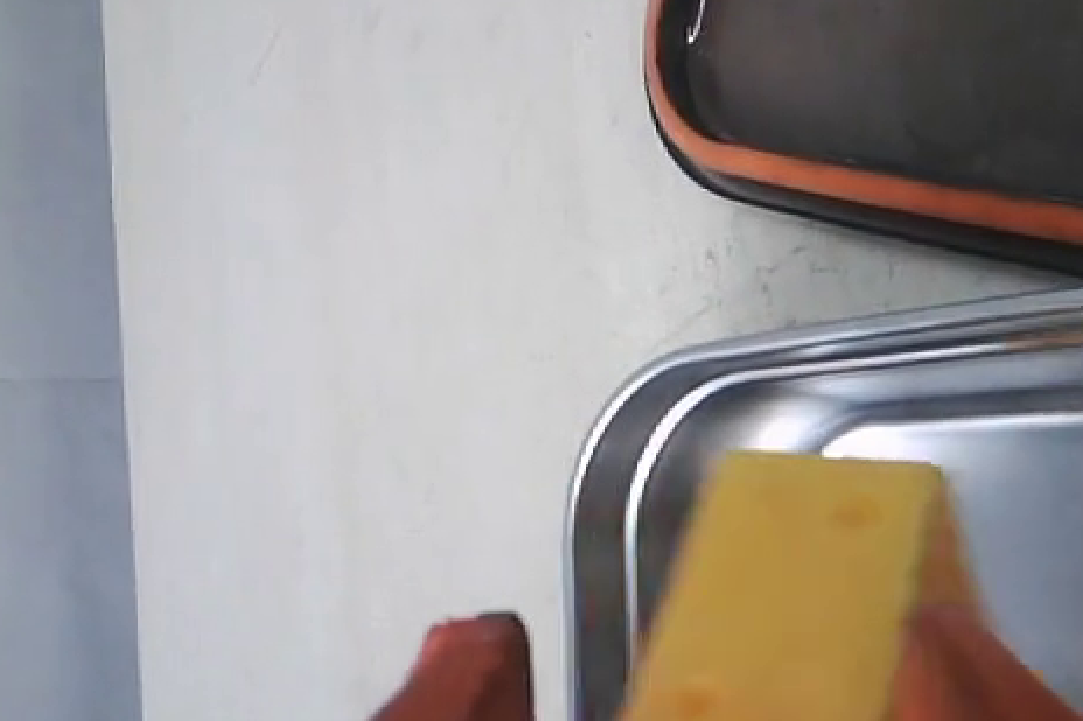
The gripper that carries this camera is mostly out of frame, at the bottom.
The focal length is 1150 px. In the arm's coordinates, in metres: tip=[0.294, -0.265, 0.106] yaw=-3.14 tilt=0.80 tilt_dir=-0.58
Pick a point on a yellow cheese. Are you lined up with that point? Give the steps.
Yellow cheese: pixel (787, 631)
Spot straight below the gripper: (758, 690)
Gap right in the image ≈ -0.001 m
Gap up in the image ≈ 0.006 m
Image right, in the arm's axes = (cos(yaw), sin(yaw)) = (cos(-3.14), sin(-3.14)) = (-1.000, -0.002)
Image up, in the arm's axes = (-sin(yaw), cos(yaw)) = (0.002, -1.000)
Move = gap right · image right + gap up · image up = -0.001 · (-1.000, -0.002) + 0.006 · (0.002, -1.000) = (0.001, -0.006) m
Target = tip + move = (0.294, -0.265) + (0.001, -0.006) = (0.295, -0.271) m
Length of the move = √(0.001² + (-0.006)²) = 0.006 m
Lined up (within 0.02 m)? 0.006 < 0.02, so yes
